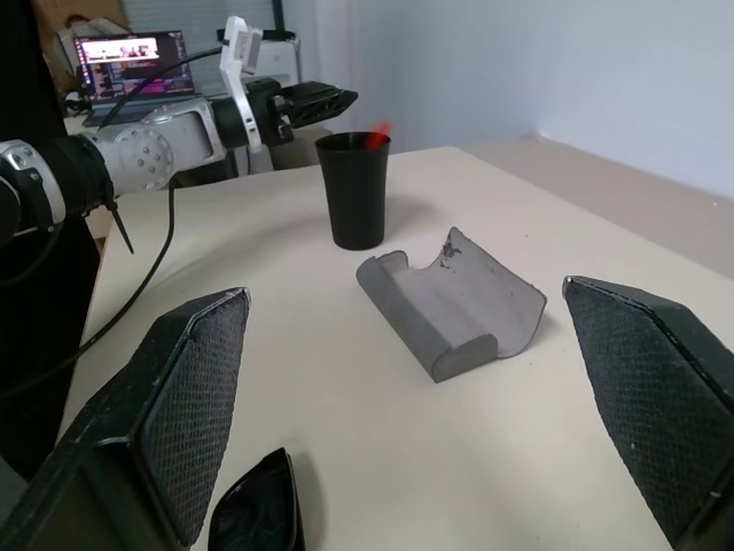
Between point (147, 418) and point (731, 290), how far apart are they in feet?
1.710

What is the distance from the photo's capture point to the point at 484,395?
321 mm

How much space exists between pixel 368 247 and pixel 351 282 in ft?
0.229

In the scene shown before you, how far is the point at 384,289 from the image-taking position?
0.395 metres

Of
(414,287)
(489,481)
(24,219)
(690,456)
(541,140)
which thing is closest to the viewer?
(690,456)

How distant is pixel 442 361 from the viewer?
32.4 centimetres

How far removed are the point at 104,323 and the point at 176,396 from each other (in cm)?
40.1

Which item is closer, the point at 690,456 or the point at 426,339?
the point at 690,456

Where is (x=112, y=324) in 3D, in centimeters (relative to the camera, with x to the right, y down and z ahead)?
(-22.4, 4.4, 40.5)

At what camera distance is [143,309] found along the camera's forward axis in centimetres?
42.5

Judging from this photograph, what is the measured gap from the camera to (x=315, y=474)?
0.893 ft

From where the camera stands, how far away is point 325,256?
501 millimetres

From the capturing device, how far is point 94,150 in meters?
0.365

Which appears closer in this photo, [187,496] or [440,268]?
[187,496]

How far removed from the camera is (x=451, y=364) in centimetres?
33.0

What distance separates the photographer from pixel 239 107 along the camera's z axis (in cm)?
42.1

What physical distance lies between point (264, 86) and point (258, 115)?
0.031 meters

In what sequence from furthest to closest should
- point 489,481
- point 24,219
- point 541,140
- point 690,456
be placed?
point 541,140 → point 24,219 → point 489,481 → point 690,456

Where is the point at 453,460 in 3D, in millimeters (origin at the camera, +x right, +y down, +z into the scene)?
(57, 114, 277)

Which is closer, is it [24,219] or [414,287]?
[24,219]

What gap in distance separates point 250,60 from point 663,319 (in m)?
0.440

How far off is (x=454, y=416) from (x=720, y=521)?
0.256 m

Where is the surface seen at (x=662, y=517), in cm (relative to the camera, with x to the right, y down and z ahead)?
(4.6, 3.7, 6.8)
